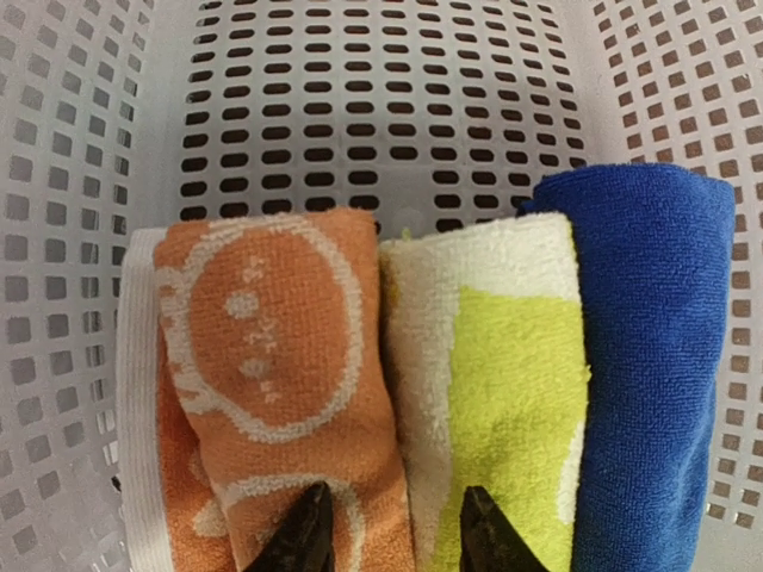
> To be at the white basket @ column 152, row 112, must the orange towel @ column 268, row 300 go farther from the camera or closer to it?
farther
> For reaching the white basket @ column 152, row 112, does the orange towel @ column 268, row 300 go up or down in the picture?
up
> To place the orange towel @ column 268, row 300 at the white basket @ column 152, row 112, which direction across the image would it travel, left or right?
left
